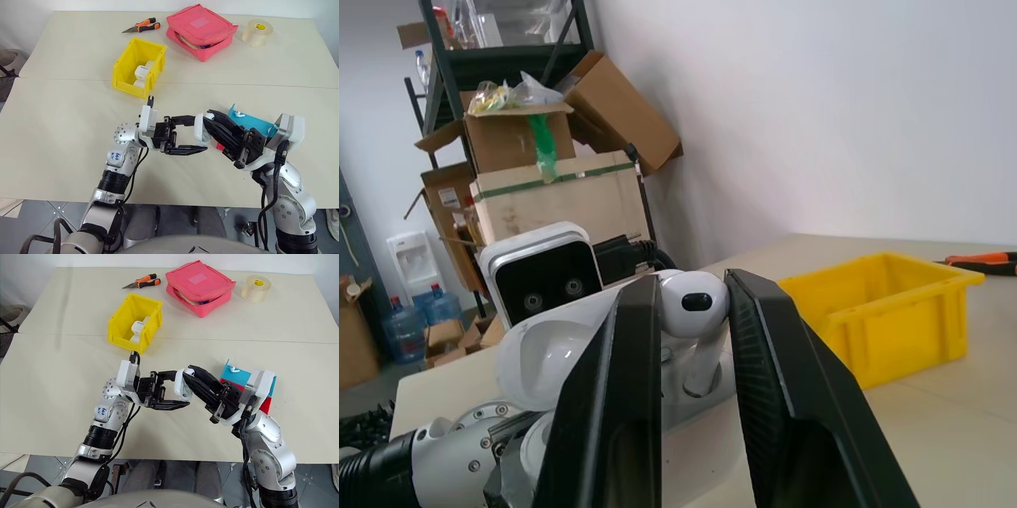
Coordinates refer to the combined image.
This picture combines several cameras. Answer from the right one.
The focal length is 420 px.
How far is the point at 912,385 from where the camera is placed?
366 mm

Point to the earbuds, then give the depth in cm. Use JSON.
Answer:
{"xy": [691, 319], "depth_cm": 9.1}

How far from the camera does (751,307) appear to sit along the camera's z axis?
0.076 m

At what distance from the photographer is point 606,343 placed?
0.069 m

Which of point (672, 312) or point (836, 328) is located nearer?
point (672, 312)

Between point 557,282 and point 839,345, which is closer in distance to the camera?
point 557,282

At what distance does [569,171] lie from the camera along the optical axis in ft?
3.466

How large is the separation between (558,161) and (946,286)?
0.894m

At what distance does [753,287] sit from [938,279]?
0.422 m

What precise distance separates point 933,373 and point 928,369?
0.011 meters

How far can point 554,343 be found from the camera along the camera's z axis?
110 millimetres

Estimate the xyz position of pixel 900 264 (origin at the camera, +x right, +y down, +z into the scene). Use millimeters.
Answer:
(260, 14, 474)

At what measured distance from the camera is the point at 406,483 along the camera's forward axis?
0.633 ft

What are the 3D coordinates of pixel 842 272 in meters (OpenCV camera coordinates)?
(0.198, 0.024, 0.483)

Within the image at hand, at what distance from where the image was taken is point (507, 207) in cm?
98.4

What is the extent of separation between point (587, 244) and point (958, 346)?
37.4cm

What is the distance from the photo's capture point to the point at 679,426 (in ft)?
0.332

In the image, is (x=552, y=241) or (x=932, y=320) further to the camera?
(x=932, y=320)
